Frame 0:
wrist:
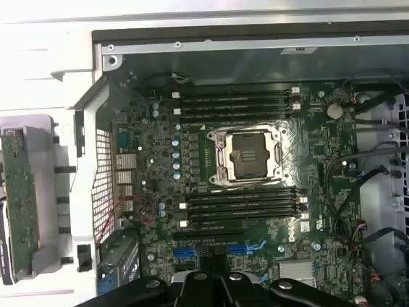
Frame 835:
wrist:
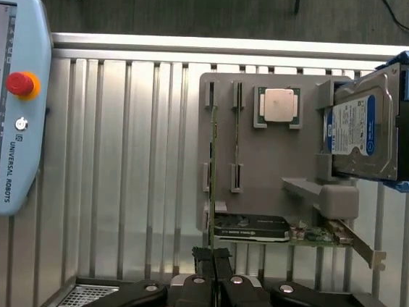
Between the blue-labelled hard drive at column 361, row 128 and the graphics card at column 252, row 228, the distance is 15.6 cm.
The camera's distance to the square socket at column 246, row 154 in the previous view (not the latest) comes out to 36.0 cm.
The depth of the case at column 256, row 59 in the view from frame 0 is 26.5 cm.
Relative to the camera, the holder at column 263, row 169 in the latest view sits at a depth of 39.0 cm.
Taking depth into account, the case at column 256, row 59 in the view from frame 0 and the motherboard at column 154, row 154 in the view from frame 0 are 16.9 cm apart.
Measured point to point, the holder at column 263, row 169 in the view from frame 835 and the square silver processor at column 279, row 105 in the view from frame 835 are 8.7 cm apart.
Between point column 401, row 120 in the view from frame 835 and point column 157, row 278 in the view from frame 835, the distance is 34.5 cm.
